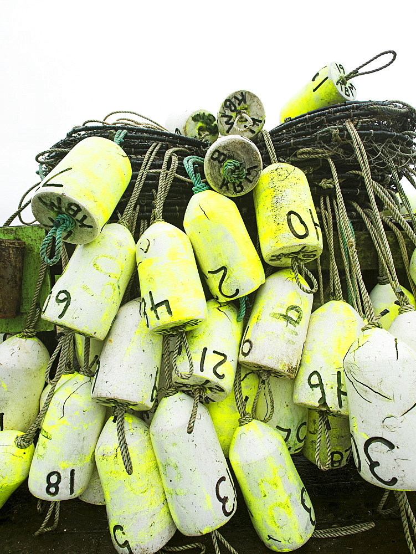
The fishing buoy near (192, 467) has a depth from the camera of 75.4 centimeters.
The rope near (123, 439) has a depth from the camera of 79.2 centimeters.
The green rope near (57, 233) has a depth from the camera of 76.7 centimeters.
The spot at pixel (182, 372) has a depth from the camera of 80.6 centimeters.
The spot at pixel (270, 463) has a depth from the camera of 77.0 centimeters.
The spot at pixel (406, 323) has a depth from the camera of 84.0 centimeters.
